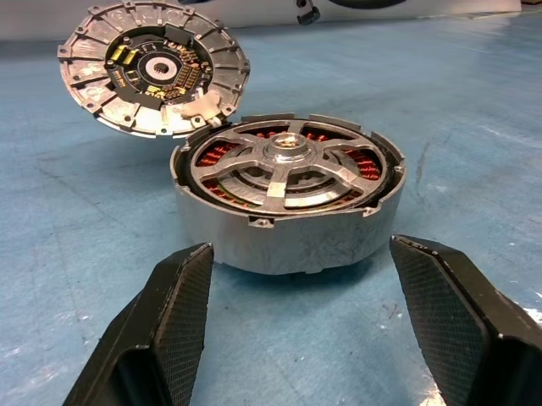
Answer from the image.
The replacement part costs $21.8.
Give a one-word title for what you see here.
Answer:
Disassembly
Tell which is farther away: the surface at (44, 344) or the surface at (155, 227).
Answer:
surface at (155, 227)
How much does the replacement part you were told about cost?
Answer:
The replacement part costs $21.8.
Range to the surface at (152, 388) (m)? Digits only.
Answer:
0.063
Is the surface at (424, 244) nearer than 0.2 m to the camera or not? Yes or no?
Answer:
Yes.
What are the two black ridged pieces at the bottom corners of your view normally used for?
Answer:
Gripping objects
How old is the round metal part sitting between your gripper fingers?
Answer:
Can't tell from the photo
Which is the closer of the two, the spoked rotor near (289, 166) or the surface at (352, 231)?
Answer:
surface at (352, 231)
